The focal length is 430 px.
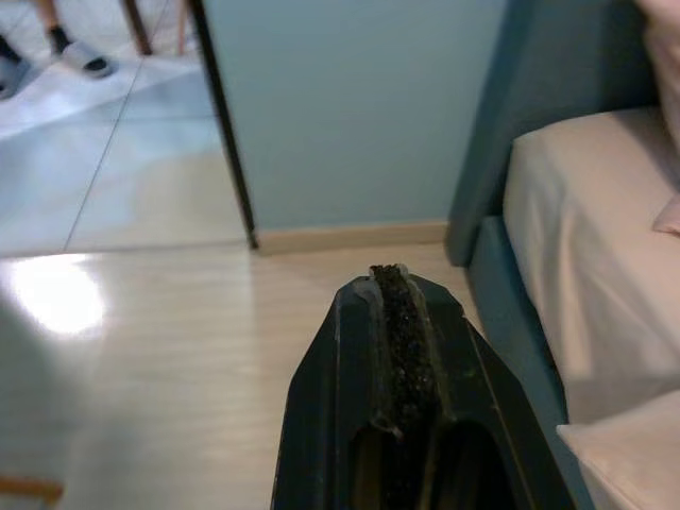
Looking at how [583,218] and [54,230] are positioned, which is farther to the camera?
[54,230]

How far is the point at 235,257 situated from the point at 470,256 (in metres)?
0.514

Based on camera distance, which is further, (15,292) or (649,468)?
(15,292)

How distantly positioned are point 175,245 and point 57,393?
0.366 m

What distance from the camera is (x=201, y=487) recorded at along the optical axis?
0.765 meters

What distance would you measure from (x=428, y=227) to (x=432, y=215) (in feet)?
0.118

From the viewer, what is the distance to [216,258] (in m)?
0.971

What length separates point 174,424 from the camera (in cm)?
80.1

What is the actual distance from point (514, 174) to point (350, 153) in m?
0.291

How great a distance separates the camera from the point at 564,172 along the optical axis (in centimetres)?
58.4

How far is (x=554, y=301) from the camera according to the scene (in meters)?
0.580

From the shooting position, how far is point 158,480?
0.768 meters

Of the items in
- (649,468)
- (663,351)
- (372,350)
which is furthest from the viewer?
(663,351)

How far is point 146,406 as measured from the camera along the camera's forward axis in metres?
0.811

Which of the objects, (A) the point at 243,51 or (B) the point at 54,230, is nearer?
(A) the point at 243,51

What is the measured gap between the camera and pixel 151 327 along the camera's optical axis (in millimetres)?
876

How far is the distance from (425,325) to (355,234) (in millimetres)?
895

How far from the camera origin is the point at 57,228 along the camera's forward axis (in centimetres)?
100.7

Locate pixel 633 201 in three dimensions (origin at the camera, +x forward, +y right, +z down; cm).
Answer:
(52.3, 34.7, -6.0)

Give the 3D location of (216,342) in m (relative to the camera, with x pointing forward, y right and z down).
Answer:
(0.863, -0.256, 0.183)

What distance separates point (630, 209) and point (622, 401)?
219 mm

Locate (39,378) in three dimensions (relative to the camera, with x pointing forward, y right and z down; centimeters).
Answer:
(82.6, -58.5, 24.5)

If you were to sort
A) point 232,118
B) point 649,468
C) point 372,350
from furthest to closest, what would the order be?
point 232,118, point 649,468, point 372,350
